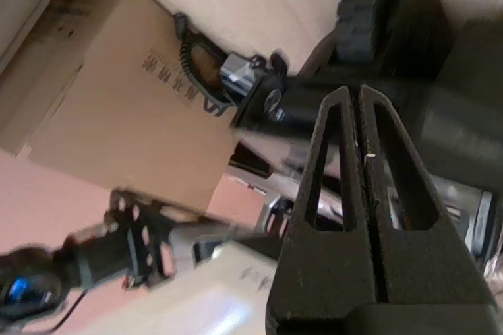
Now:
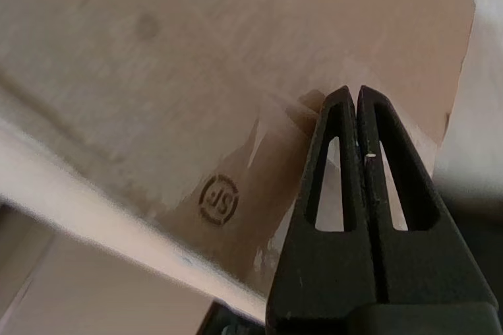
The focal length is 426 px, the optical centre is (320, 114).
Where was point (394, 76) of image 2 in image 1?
out of view
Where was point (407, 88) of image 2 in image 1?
out of view
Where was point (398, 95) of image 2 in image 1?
out of view
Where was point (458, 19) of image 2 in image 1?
out of view
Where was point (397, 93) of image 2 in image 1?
out of view
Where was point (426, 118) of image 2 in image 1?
out of view
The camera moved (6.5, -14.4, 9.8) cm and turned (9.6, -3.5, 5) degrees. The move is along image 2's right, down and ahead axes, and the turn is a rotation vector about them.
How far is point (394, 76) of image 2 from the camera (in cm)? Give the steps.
Same point in image 1: out of view, so can't triangulate
Depth ≈ 16.4 cm
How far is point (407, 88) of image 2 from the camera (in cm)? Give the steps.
Same point in image 1: out of view, so can't triangulate
Depth ≈ 17.0 cm
